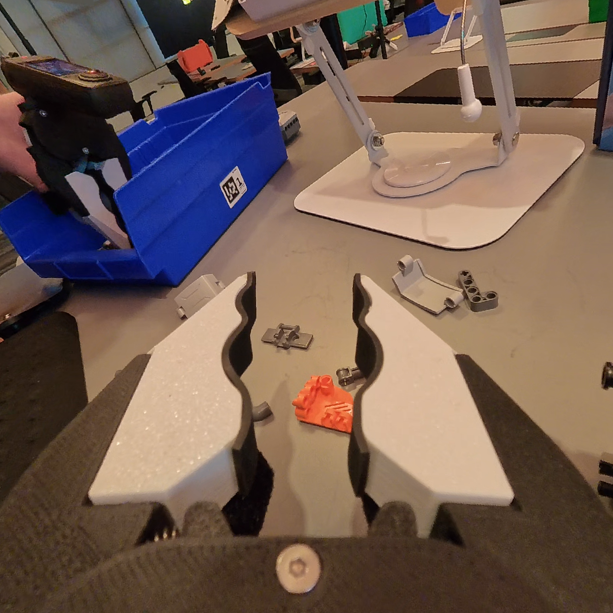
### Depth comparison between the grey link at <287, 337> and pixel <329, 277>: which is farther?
I'd go with pixel <329, 277>.

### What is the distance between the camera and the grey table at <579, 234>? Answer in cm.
Its depth is about 23.9 cm.

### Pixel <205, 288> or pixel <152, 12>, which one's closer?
I'd say pixel <205, 288>.

